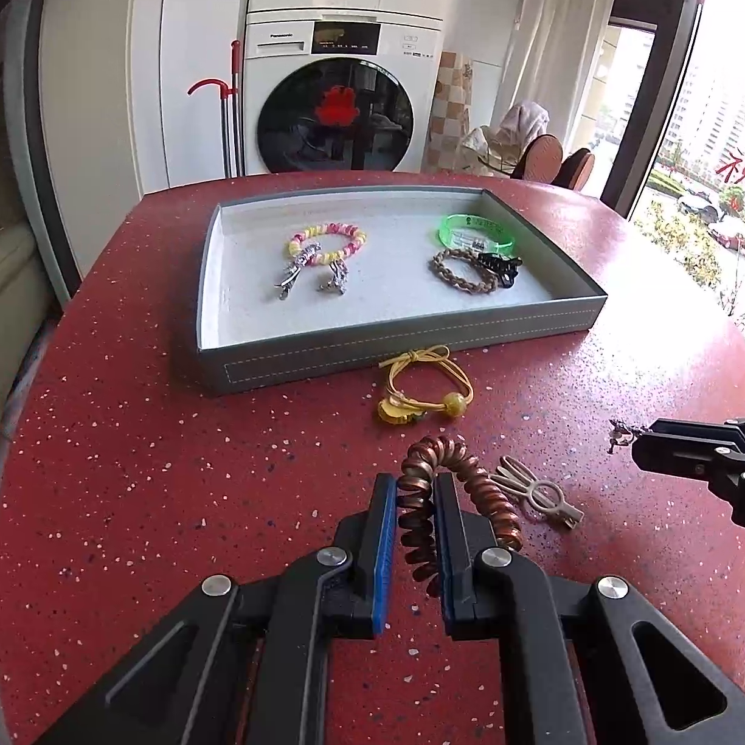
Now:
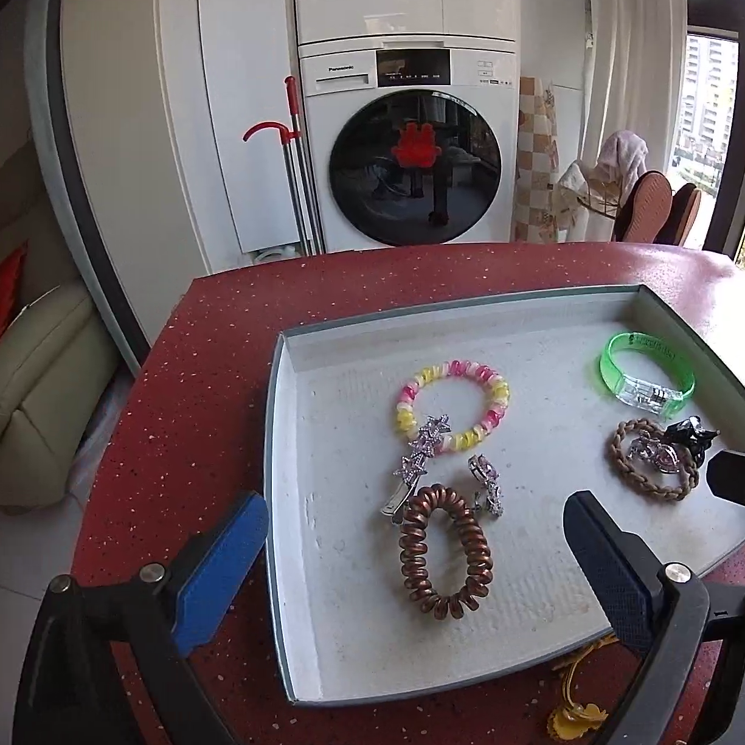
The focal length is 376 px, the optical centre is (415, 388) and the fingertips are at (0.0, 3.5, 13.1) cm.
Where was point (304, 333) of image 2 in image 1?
[233, 205]
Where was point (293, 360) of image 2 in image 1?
[223, 226]
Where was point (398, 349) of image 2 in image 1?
[296, 220]
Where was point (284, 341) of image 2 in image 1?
[219, 209]
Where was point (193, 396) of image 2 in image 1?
[146, 256]
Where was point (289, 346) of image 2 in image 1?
[222, 214]
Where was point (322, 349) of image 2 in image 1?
[244, 218]
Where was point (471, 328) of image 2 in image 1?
[348, 208]
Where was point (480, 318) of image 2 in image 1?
[356, 202]
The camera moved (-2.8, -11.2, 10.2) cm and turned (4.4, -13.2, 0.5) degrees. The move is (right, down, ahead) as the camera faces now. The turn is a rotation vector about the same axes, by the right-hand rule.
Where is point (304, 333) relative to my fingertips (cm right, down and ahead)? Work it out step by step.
Same point in image 1: (233, 205)
Lens distortion: too large to triangulate
Depth ≈ 23.5 cm
Right of the camera ≈ -7.2 cm
Down from the camera ≈ -3.5 cm
From the fingertips = (right, down, depth) - fingertips = (-7.2, -3.5, 23.5) - (0.0, 3.5, 13.1) = (-7.2, -7.0, 10.4) cm
Would closing now pinch that exact spot? no
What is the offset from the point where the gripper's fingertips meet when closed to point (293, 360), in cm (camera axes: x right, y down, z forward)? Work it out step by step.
Same point in image 1: (223, 226)
Lens distortion: too large to triangulate
Depth ≈ 24.3 cm
Right of the camera ≈ -8.2 cm
Down from the camera ≈ -1.8 cm
From the fingertips = (right, down, depth) - fingertips = (-8.2, -1.8, 24.3) - (0.0, 3.5, 13.1) = (-8.2, -5.3, 11.2) cm
Would closing now pinch that exact spot? no
